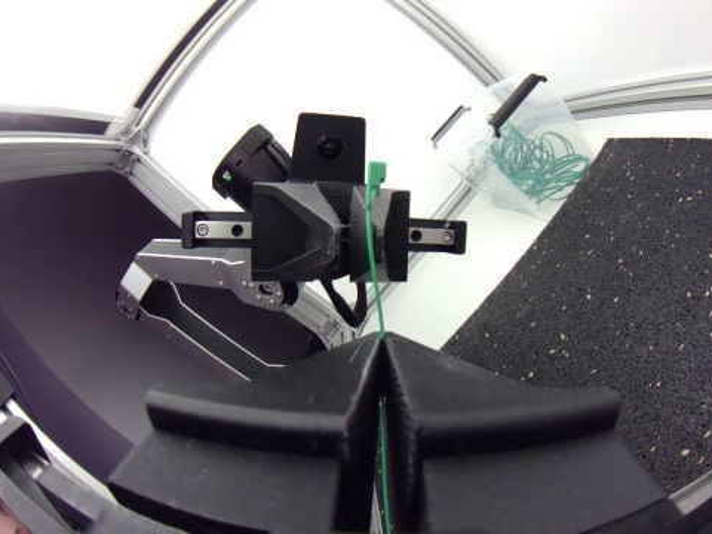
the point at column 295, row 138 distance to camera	20 centimetres
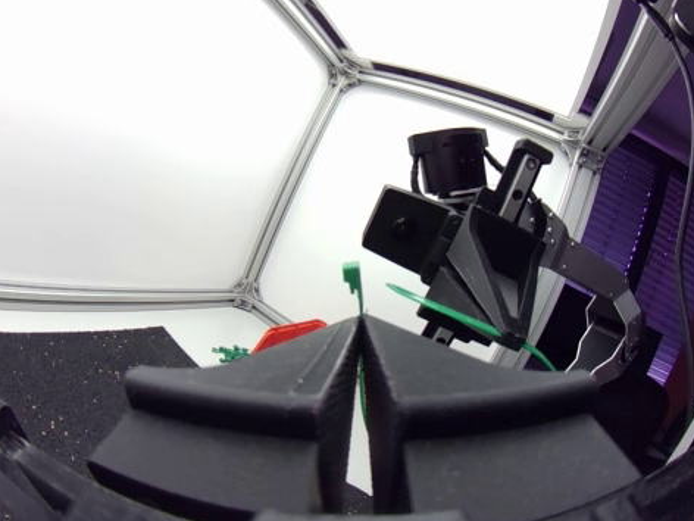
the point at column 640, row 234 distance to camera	190 centimetres
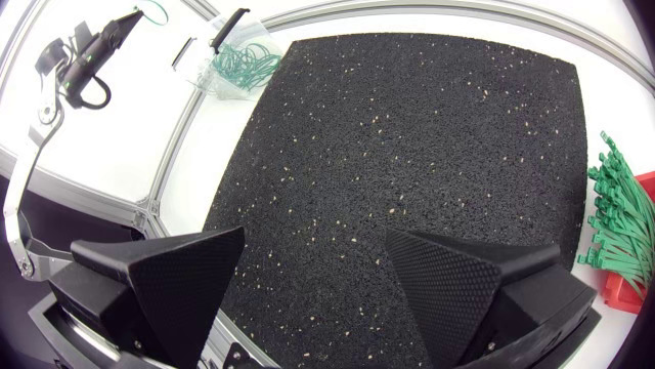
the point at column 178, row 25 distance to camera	56 centimetres
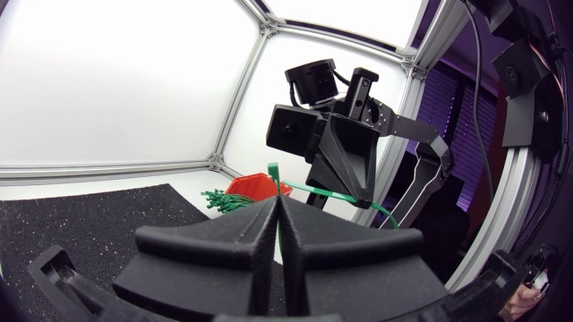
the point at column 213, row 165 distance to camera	95 centimetres
